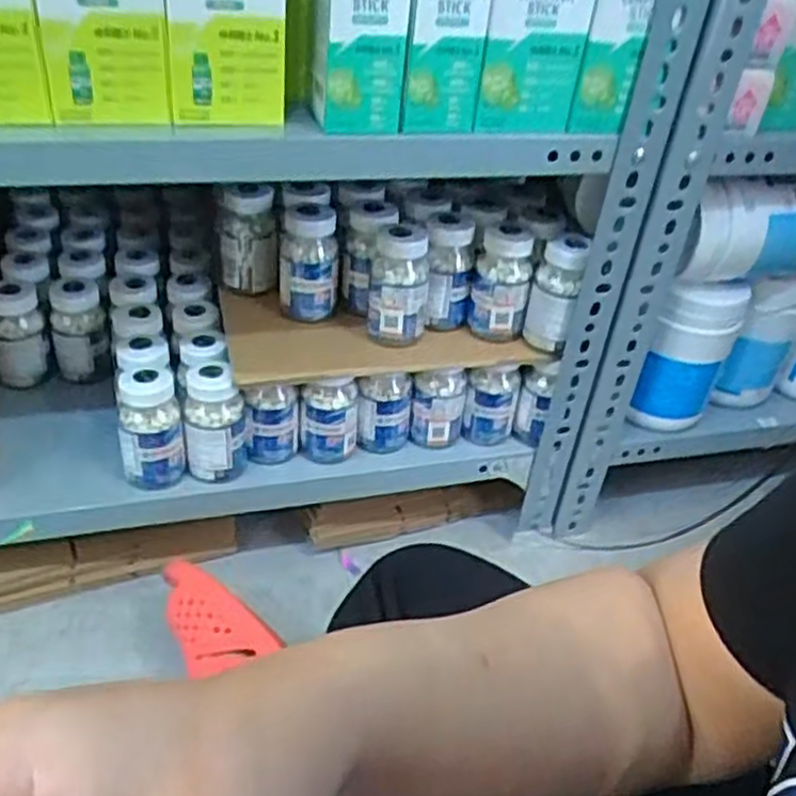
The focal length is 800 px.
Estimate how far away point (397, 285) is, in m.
0.659
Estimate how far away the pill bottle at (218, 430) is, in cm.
67.0
